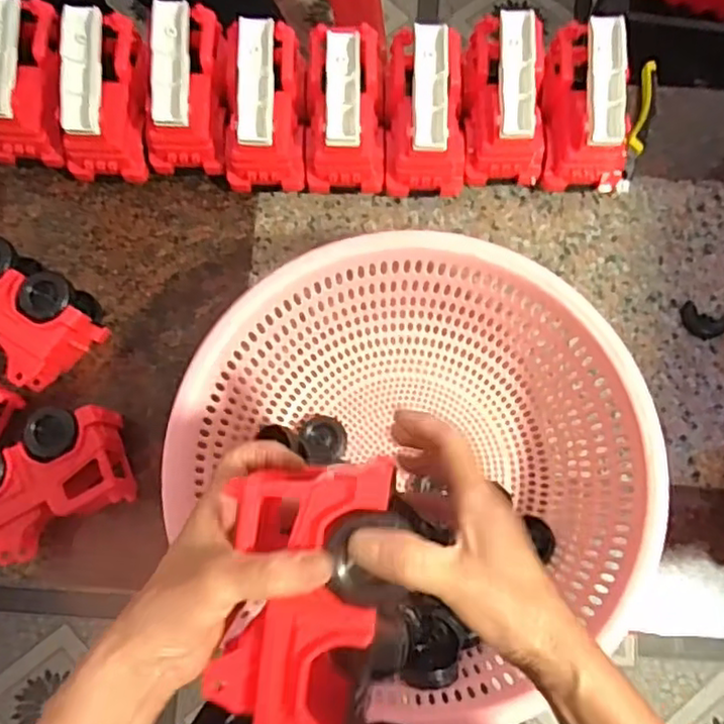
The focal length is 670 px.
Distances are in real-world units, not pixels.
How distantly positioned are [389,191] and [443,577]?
477 mm

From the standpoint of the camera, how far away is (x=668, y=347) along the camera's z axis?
0.69m

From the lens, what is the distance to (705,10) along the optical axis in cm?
116.2

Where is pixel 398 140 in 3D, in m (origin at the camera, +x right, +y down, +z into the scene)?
(0.036, -0.222, 0.671)

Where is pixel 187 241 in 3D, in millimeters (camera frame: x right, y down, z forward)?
(-190, -131, 728)

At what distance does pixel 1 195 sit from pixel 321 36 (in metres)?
0.40

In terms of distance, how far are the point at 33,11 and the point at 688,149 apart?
703mm

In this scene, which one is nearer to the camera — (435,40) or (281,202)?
(435,40)

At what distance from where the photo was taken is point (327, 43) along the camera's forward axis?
651 millimetres

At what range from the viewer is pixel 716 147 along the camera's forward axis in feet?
2.46

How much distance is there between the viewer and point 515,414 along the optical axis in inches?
26.54

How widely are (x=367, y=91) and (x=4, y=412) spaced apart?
1.605 ft

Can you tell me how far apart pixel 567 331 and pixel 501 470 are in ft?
0.56

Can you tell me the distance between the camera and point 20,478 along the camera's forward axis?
59.3cm

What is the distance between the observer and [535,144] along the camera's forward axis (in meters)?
0.67

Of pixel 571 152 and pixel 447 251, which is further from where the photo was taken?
pixel 571 152

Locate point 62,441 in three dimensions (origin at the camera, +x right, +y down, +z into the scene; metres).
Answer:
(-0.271, 0.072, 0.604)

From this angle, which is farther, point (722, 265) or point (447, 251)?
point (722, 265)

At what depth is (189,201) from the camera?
74.2 cm

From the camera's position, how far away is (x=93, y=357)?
70.3 centimetres

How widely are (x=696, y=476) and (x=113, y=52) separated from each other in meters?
0.72

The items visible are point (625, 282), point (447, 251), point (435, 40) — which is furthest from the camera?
point (625, 282)

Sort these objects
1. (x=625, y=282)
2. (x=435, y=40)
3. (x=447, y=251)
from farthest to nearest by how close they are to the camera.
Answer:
(x=625, y=282), (x=435, y=40), (x=447, y=251)
